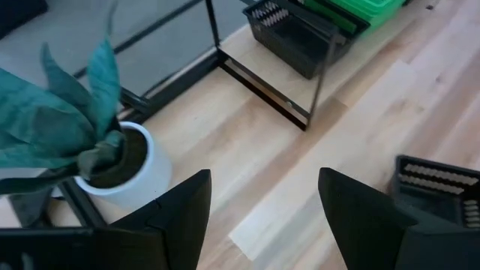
Where do I need to move, side to side and up and down, to be pointing at the black basket located at 436,186? (Unit: cm) No need to be exact.
Right: 24 centimeters, down: 11 centimeters.
You're looking through the wrist camera. How would you move to aim straight at the white pot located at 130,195? (Unit: cm) No need to be exact.
Left: 14 centimeters, down: 11 centimeters.
Need the left-right offset of the potted plant wrt the fingertips. (Unit: cm) No need to be exact.
Left: 16 centimeters.
Along the approach vector, what's the offset from the TCP to the potted plant? (Unit: cm) No need to be exact.
10 centimeters.
